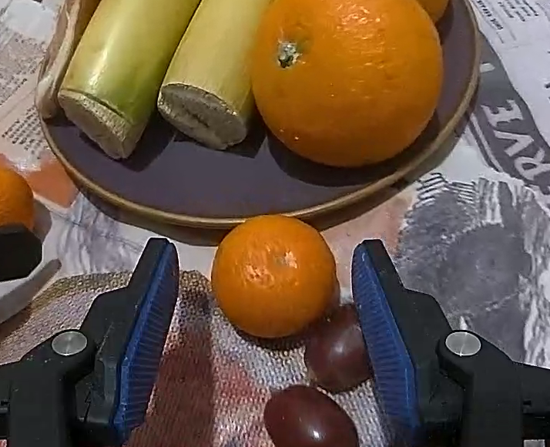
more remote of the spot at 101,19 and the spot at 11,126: the spot at 11,126
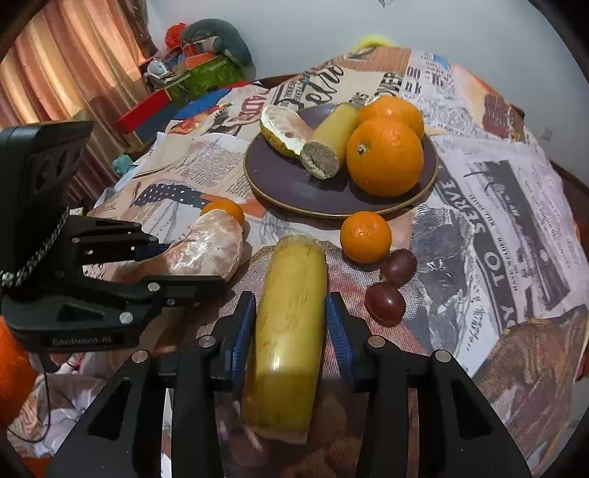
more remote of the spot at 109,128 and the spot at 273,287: the spot at 109,128
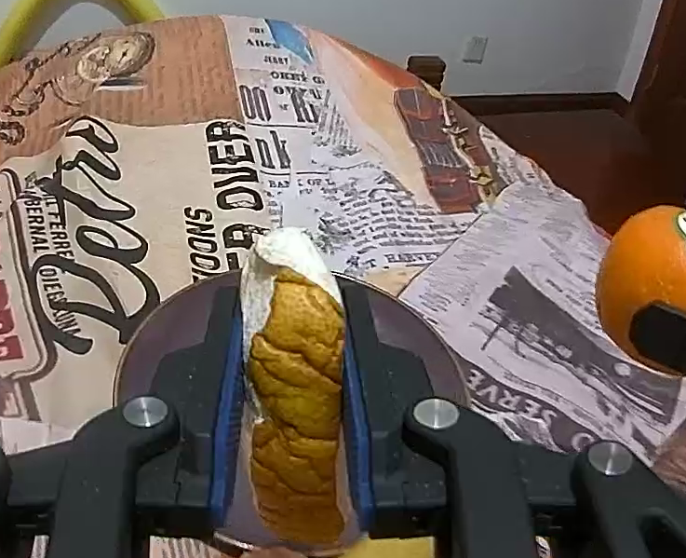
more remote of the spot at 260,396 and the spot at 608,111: the spot at 608,111
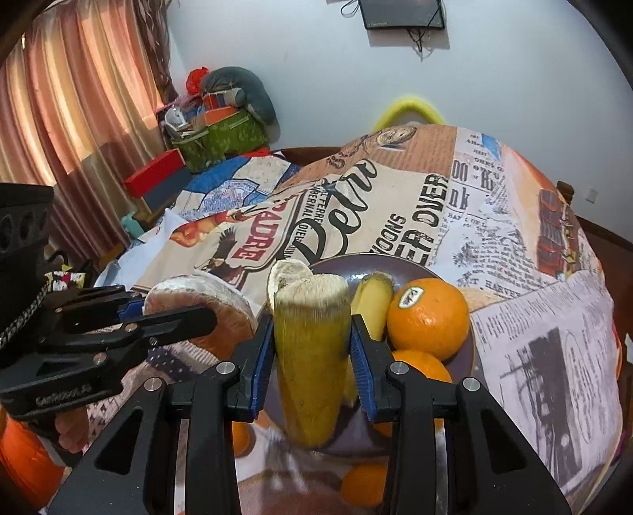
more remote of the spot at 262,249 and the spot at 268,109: the spot at 268,109
